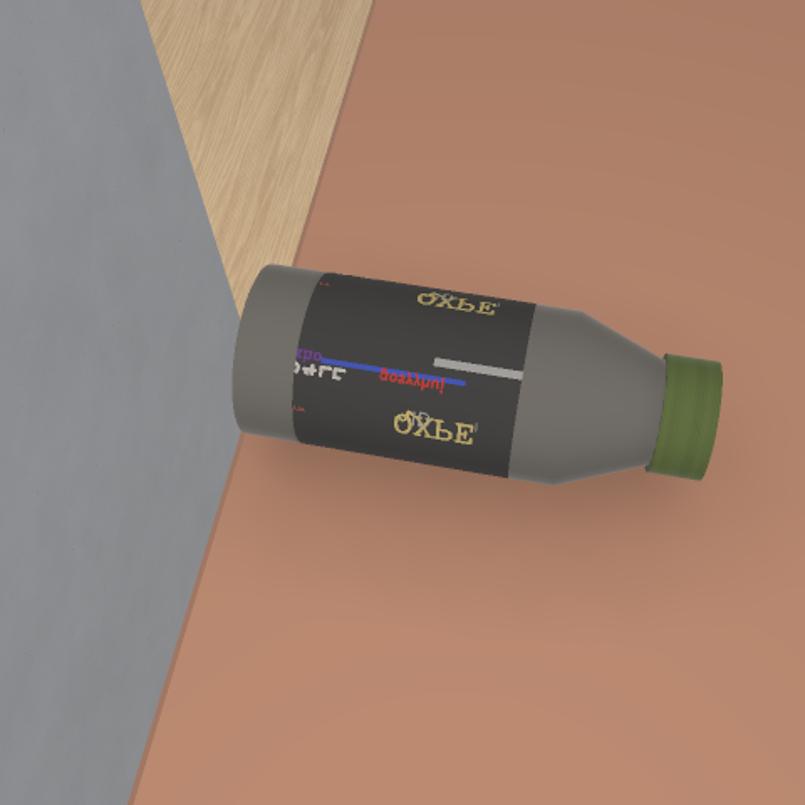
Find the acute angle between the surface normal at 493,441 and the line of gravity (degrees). 66
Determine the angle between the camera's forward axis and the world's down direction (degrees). 30
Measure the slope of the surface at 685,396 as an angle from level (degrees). 11
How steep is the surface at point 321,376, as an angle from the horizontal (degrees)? 41
